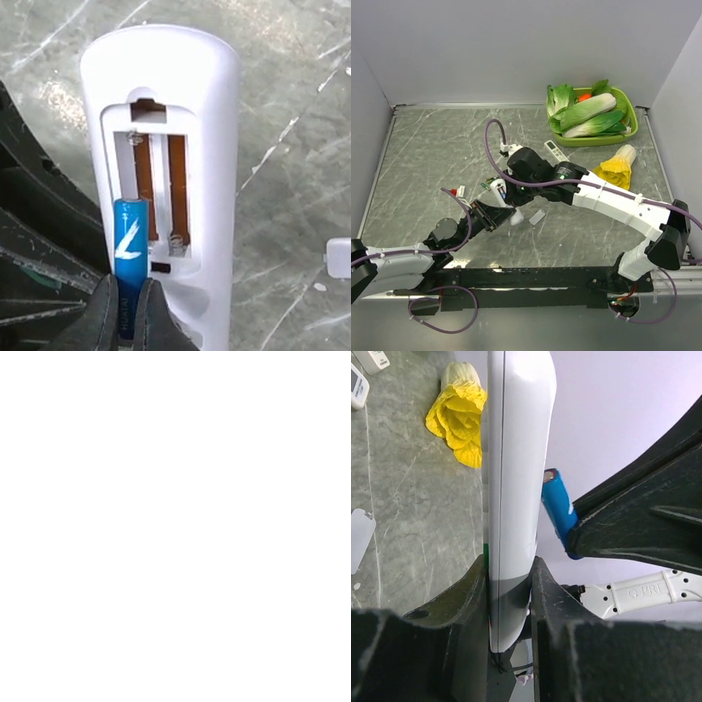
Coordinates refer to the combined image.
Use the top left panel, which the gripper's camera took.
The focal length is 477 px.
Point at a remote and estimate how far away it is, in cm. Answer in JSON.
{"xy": [179, 98], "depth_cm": 12.3}
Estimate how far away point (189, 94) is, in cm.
12.2
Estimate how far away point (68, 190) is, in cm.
18.9
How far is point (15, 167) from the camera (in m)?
0.181
